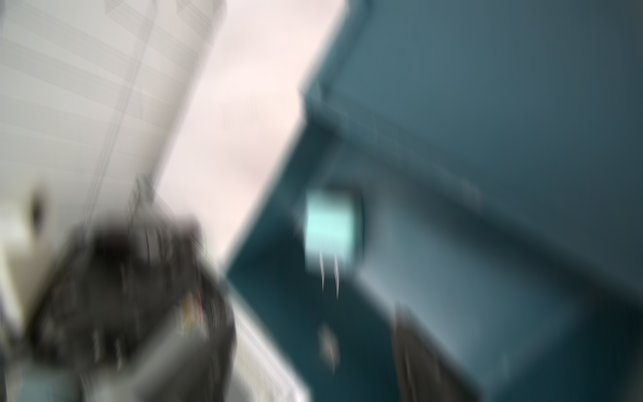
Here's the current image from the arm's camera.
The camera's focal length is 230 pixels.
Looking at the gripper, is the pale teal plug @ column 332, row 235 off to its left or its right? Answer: Pretty sure it's right.
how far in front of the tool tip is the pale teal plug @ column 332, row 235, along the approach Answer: Close to 7.7 centimeters.
